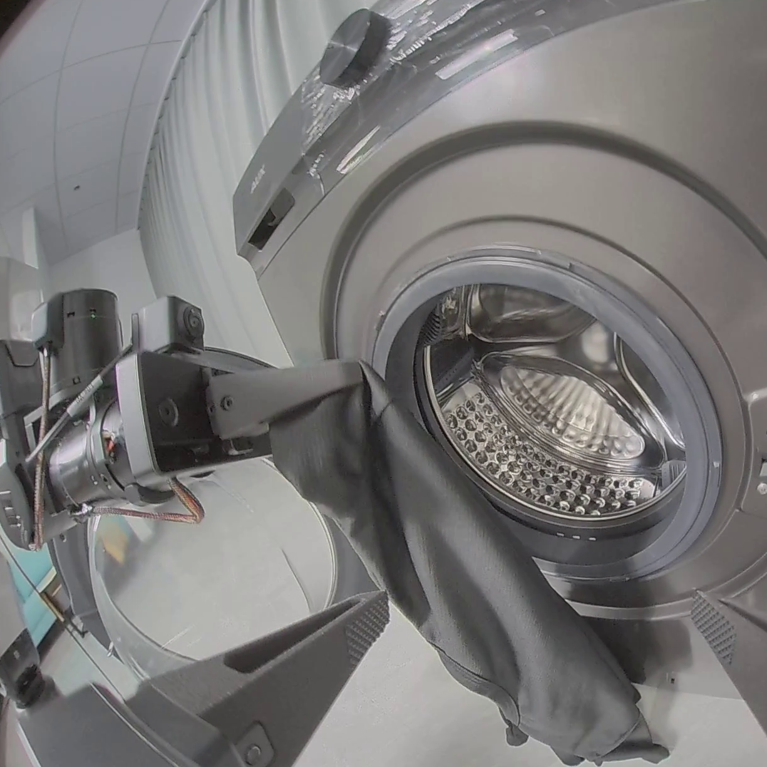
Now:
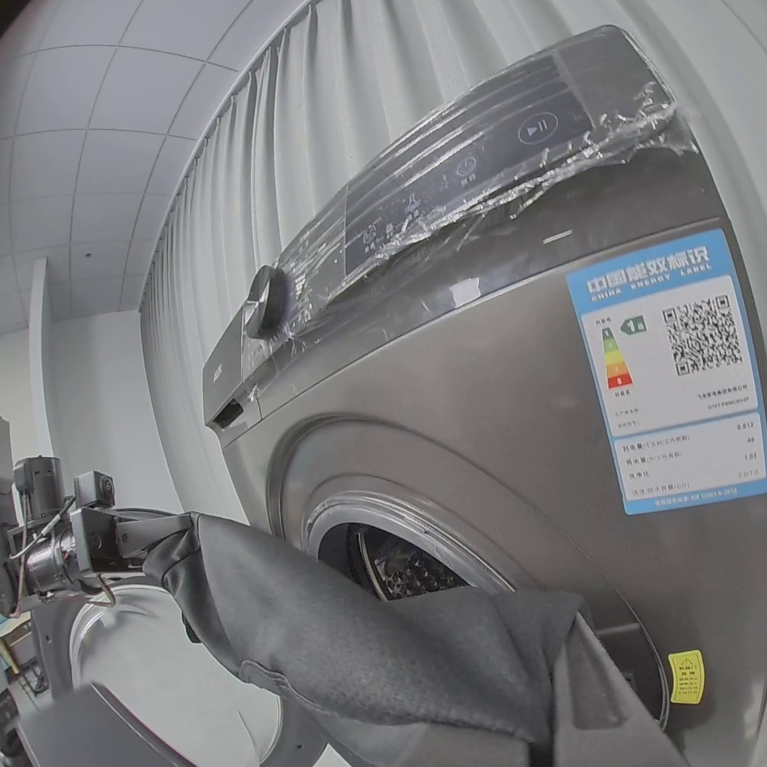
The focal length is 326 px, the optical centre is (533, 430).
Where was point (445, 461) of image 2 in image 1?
[617, 164]
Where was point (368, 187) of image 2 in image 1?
out of view
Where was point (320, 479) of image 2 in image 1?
[404, 251]
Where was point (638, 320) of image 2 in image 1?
out of view
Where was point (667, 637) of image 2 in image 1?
out of view
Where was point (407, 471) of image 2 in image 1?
[551, 192]
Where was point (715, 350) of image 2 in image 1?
out of view
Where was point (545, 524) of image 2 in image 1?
[742, 233]
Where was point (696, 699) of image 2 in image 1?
out of view
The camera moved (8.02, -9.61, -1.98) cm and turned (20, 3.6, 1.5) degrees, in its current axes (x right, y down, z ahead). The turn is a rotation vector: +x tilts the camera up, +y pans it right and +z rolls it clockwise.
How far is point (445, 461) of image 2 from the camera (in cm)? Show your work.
Match in image 1: (617, 164)
Lens distortion: too large to triangulate
Estimated depth ≈ 18.7 cm
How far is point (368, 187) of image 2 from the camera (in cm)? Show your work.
Match in image 1: out of view, so can't triangulate
Estimated depth ≈ 15.6 cm
